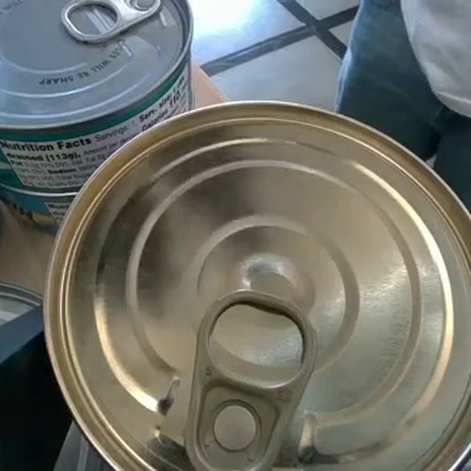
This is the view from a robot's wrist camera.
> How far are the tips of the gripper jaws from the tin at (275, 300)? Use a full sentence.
The distance separating the tin at (275, 300) from the fingertips is 3.0 centimetres.
